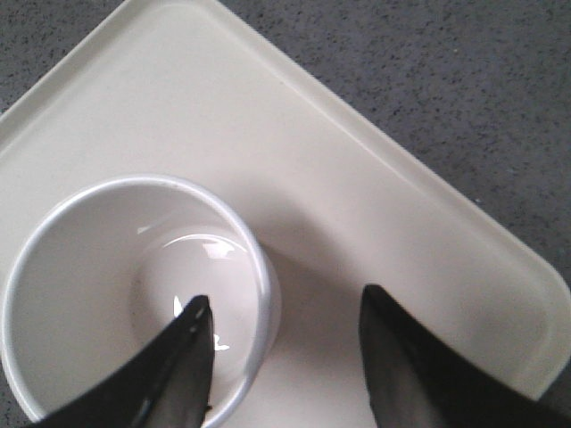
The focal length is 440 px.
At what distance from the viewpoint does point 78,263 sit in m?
0.187

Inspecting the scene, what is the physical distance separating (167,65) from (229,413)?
0.204 metres

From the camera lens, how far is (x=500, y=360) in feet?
0.700

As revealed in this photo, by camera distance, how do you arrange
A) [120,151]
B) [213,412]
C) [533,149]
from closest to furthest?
[213,412]
[533,149]
[120,151]

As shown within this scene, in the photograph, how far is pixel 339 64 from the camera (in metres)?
0.260

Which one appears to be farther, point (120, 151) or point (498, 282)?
point (120, 151)

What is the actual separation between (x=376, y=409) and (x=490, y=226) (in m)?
0.147

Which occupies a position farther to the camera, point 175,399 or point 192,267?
point 192,267

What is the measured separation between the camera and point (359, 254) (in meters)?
0.231

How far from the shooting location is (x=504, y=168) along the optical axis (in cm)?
23.7

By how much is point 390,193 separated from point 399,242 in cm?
2.7

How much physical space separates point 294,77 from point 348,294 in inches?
4.93

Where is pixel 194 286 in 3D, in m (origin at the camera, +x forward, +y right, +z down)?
(0.234, -0.047, 0.044)

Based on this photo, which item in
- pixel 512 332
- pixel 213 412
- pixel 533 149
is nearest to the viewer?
pixel 213 412

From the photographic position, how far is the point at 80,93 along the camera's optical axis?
269 mm

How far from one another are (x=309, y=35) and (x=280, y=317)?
0.166 metres

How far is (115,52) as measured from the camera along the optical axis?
27.3 centimetres

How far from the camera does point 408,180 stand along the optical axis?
23.6cm

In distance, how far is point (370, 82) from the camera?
255 mm

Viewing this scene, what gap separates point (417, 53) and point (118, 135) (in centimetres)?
18.2

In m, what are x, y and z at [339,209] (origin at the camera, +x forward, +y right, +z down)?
(0.238, 0.031, 0.003)

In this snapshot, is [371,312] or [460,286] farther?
[460,286]

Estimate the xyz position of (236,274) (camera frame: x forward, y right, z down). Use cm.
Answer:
(23.3, -2.4, 3.7)
